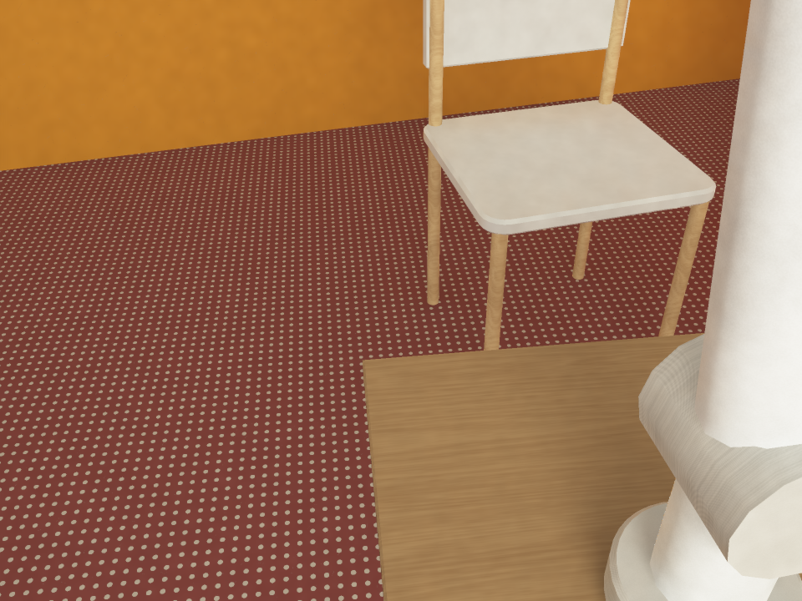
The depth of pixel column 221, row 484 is 140 cm.
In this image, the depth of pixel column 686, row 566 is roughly 47 cm.
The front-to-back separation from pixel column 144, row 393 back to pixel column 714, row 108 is 111 cm.
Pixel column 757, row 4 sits 28 cm from the camera.
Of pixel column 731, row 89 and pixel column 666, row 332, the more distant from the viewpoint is pixel column 731, row 89.
